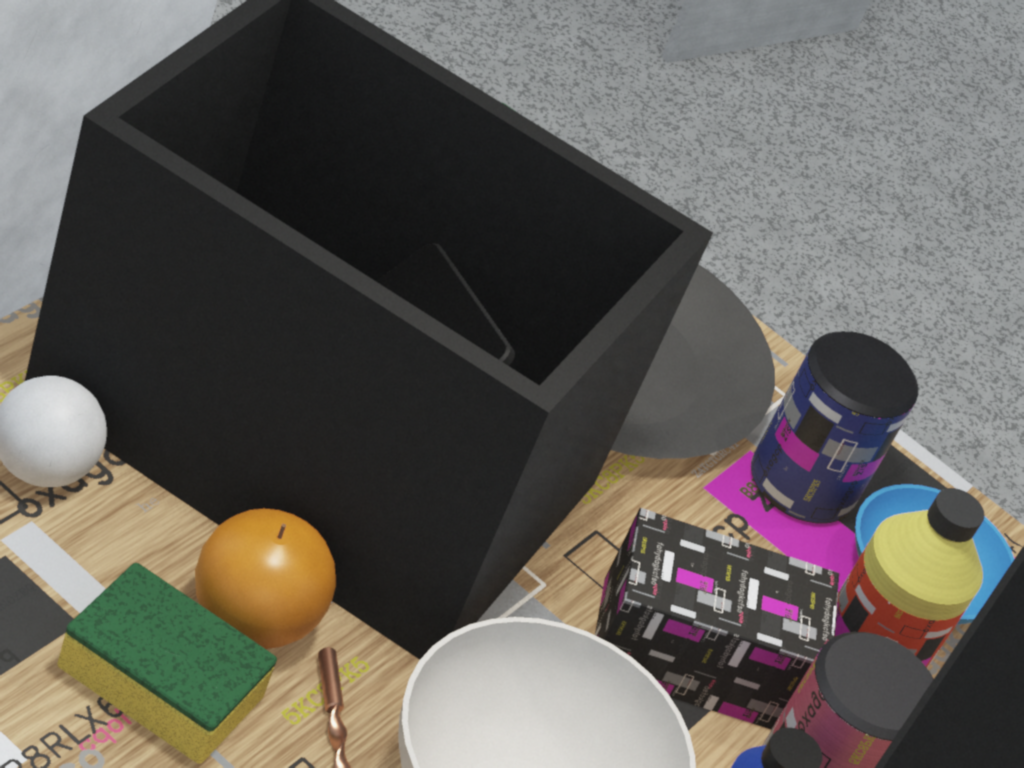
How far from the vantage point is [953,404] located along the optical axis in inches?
120.88

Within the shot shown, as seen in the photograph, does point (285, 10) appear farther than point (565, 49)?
No

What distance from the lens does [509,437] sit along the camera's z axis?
50.35 inches

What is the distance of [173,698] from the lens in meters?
1.292

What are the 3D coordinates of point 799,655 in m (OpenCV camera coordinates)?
(0.165, 0.155, 1.400)

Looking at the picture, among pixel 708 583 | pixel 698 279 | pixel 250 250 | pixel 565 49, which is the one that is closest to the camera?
pixel 250 250

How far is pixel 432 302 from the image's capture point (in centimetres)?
142.6

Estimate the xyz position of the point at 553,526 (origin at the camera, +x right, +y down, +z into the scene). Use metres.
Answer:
(0.025, 0.087, 1.494)

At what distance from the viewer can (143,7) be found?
6.086 ft

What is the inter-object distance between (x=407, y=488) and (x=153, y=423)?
17.2cm

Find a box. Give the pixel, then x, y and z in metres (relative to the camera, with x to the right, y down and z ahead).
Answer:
[716, 616], at (0.117, 0.133, 1.402)

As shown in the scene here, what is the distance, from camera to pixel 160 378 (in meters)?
1.390

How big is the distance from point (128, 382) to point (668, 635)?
34.3 centimetres

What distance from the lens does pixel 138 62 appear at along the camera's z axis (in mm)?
1901

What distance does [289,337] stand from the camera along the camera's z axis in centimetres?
132.1

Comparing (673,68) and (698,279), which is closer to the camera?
(698,279)

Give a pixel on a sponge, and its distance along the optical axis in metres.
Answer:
[166,662], 1.307 metres

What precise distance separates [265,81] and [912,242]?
192.2 centimetres

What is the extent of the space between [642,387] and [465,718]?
13.04 inches
